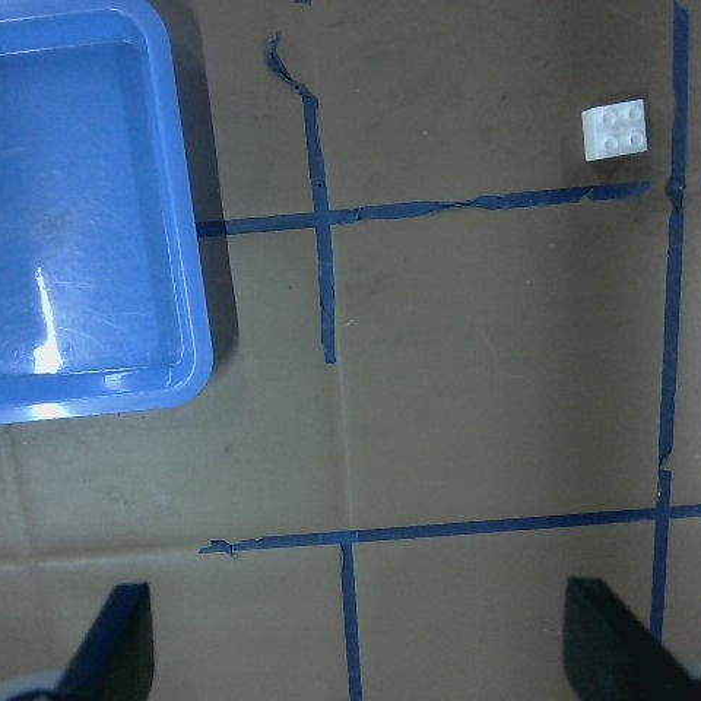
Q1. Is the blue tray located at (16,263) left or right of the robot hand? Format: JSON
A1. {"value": "left"}

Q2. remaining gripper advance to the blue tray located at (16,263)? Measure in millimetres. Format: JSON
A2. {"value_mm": 319}

